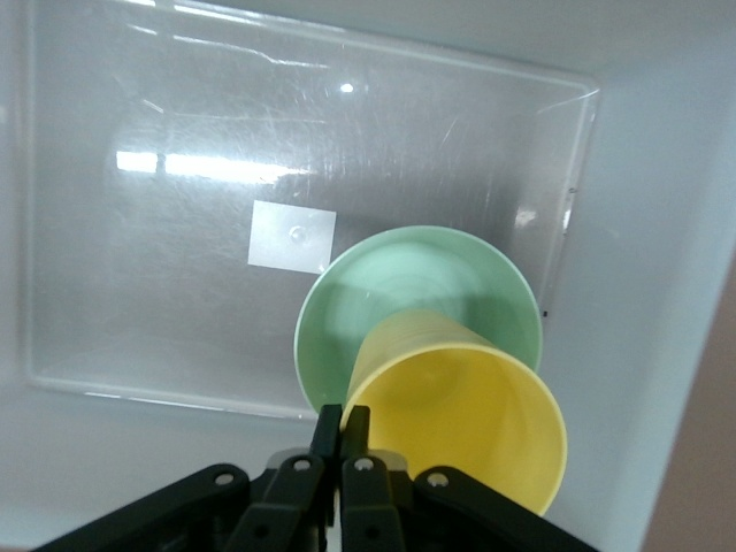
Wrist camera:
Question: what depth is point 278,472 at
1) 21.0 cm
2) 11.7 cm
Answer: 2)

Question: Checking: how far is the cup at 460,408 from my camera right now?
1) 5.8 cm
2) 41.9 cm
3) 21.6 cm
4) 11.2 cm
Answer: 3)

Question: What's the camera's distance to the bowl at 403,270?
1) 24.2 cm
2) 48.4 cm
Answer: 1)

Question: Point 589,516 is how far from the camera?
1) 205.2 cm
2) 20.7 cm
3) 95.5 cm
4) 44.5 cm
Answer: 2)

Question: the depth at point 275,399?
1) 12.3 cm
2) 26.1 cm
3) 5.8 cm
Answer: 2)

Question: Determine whether point 690,499 or point 495,316 is closer to the camera.
1) point 495,316
2) point 690,499
Answer: 1)

Question: Determine the distance from the cup at 460,408 to point 278,472.
1) 12.1 cm
2) 5.6 cm
Answer: 1)

Question: Estimate depth: point 430,320.
1) 35.1 cm
2) 20.7 cm
3) 12.2 cm
Answer: 2)

